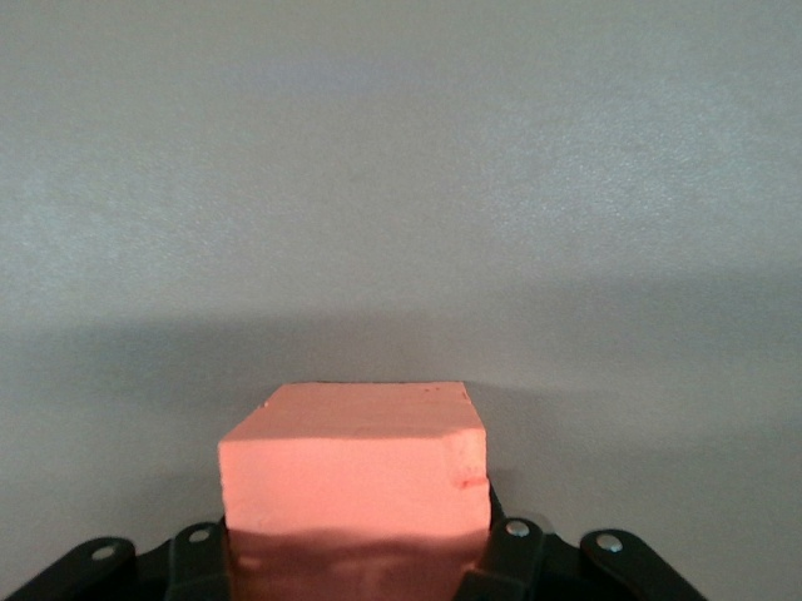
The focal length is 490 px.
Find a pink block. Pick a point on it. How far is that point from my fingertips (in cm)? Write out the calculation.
Where the fingertips would meet: at (371, 479), depth ≈ 16.4 cm
Pink block: at (355, 482), depth ≈ 10.7 cm
Ahead = object depth - fingertip depth = 10.7 - 16.4 = -5.7 cm
Right of the fingertips ≈ 0.0 cm
Down from the fingertips ≈ -2.0 cm
Total distance = √(ahead² + right² + down²) = √((-5.7)² + 0.0² + (-2.0)²) = 6.0 cm
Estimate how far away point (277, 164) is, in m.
0.165
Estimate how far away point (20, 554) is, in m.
0.179
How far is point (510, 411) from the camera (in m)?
0.169
